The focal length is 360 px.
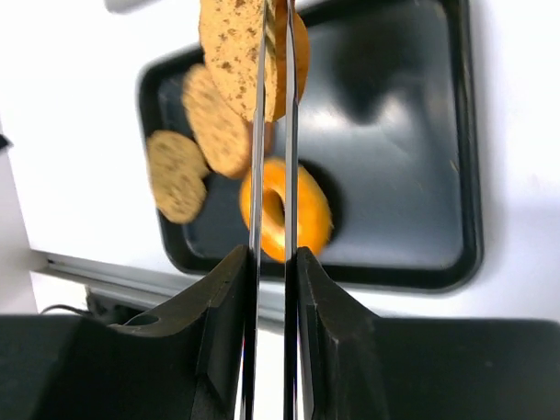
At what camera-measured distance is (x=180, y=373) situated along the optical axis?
6.1 centimetres

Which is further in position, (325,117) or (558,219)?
(325,117)

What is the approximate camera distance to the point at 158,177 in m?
0.399

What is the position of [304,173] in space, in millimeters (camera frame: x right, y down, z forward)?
(22, -32, 313)

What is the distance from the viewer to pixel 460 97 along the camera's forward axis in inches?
10.00

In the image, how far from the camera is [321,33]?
30.5 centimetres

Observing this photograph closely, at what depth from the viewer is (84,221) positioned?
1.872 ft

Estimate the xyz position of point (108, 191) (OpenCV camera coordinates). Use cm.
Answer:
(-24.6, -2.6, 51.9)

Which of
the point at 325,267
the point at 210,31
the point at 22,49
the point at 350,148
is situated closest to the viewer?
the point at 210,31

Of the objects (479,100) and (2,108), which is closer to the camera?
(479,100)

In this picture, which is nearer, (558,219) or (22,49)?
(558,219)

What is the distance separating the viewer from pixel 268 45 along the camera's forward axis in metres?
0.161

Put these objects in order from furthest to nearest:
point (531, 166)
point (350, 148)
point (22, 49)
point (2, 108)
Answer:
1. point (2, 108)
2. point (22, 49)
3. point (350, 148)
4. point (531, 166)

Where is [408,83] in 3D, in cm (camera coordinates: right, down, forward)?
(10.0, -9.8, 27.5)

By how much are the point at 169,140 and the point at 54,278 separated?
440 millimetres

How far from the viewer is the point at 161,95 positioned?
1.378 feet

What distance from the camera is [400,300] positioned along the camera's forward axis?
313mm

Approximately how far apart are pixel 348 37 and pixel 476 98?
0.113 m

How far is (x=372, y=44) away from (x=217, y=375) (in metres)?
0.275

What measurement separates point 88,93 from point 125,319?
327 millimetres

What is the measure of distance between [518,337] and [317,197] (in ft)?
0.901

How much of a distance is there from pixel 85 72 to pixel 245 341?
50.4cm

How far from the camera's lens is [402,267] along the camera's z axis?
307 mm
